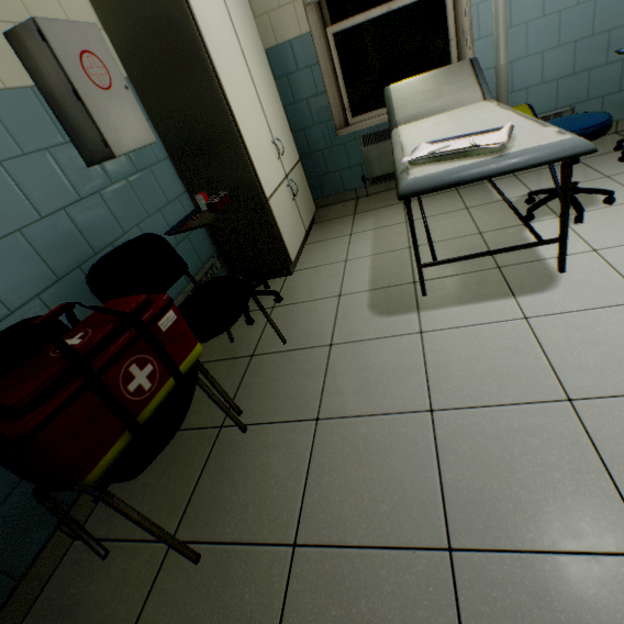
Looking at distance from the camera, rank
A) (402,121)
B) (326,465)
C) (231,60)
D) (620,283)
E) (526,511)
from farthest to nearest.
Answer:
(402,121), (231,60), (620,283), (326,465), (526,511)

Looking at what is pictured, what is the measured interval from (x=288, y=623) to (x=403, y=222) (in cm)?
274

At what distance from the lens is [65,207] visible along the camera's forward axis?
5.59 feet

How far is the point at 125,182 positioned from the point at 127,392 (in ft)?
4.87

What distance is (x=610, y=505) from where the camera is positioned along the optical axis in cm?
101

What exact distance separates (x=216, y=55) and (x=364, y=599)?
2723mm

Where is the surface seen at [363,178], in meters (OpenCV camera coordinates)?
(0.56, -1.46, 3.76)

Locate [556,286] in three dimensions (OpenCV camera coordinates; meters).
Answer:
(1.28, -0.14, 1.79)

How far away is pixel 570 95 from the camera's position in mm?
3059

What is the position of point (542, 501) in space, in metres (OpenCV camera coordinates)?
(0.71, 0.58, 1.07)

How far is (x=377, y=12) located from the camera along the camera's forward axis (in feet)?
9.96

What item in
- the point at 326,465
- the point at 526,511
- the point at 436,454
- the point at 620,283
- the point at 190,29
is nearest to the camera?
the point at 526,511

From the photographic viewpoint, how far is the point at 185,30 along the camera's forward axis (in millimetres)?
1980

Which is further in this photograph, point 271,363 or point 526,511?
point 271,363

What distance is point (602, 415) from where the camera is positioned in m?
1.21

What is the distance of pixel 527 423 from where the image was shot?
4.19ft

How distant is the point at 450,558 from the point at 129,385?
3.60 feet

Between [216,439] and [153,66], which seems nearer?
[216,439]

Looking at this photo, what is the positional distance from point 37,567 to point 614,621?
184 cm

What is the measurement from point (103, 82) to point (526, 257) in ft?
8.24

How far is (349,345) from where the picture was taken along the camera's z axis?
76.6 inches

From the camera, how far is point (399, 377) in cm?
165

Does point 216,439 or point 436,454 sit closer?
point 436,454
